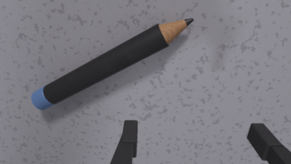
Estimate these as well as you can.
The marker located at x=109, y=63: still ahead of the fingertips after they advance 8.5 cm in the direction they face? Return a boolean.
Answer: False
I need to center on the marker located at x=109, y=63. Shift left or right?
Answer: That's left.
